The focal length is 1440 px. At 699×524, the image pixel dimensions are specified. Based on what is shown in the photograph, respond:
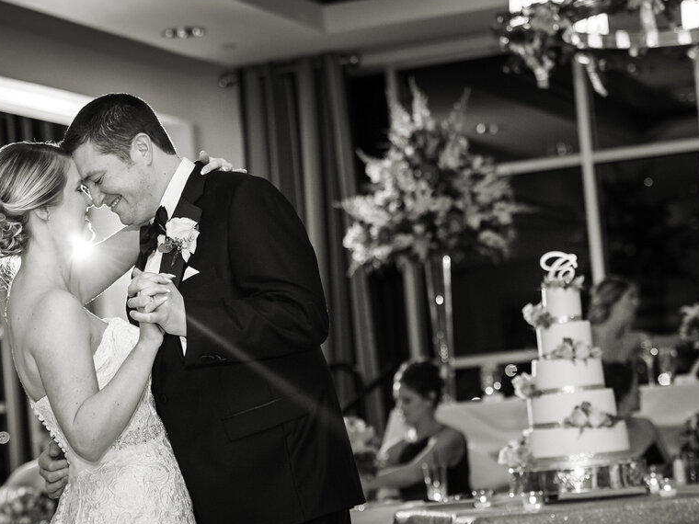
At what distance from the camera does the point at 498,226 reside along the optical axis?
9038mm

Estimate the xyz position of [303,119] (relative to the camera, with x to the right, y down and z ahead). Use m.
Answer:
(-0.33, -1.02, 10.30)

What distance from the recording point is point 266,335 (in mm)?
3082

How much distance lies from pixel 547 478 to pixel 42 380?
1.89 m

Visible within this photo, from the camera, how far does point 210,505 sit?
320 cm

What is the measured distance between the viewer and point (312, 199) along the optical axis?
10.2m

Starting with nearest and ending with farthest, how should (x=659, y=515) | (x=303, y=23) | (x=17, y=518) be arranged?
(x=659, y=515) → (x=17, y=518) → (x=303, y=23)

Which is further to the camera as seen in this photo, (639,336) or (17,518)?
(639,336)

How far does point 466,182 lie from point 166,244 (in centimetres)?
582

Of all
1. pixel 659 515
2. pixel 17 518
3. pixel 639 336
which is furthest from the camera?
pixel 639 336

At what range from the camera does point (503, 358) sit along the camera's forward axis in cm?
1049

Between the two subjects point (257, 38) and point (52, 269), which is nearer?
point (52, 269)

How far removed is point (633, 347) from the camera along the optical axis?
711 centimetres

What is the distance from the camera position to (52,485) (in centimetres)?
356

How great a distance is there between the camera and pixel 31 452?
1100 centimetres

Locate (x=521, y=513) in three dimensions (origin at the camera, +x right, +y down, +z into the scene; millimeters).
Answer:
(496, 724, 4193)

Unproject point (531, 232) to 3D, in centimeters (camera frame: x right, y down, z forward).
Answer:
(132, -22, 1053)

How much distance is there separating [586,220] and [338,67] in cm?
208

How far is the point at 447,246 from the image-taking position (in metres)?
8.89

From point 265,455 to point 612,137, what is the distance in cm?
765

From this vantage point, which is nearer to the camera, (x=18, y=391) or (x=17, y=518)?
(x=17, y=518)

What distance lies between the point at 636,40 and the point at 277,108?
13.8ft

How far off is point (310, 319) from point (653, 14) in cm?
328
